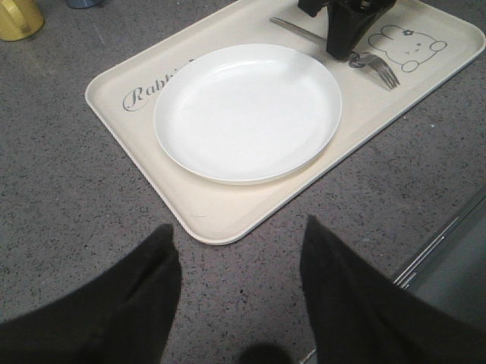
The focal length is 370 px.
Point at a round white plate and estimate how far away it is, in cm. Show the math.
Pixel: (248, 111)
Endpoints: (154, 114), (340, 114)
Span in the image = 340 - 154 = 186 px
Actual span ≈ 18.0 cm
Distance from the camera = focal length × actual span / span in the image = 370 × 18.0 / 186 = 35.8 cm
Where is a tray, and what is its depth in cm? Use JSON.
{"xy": [216, 212], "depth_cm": 31.6}
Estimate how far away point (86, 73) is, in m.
0.453
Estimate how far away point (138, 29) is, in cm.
49.8
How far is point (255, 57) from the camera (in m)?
0.417
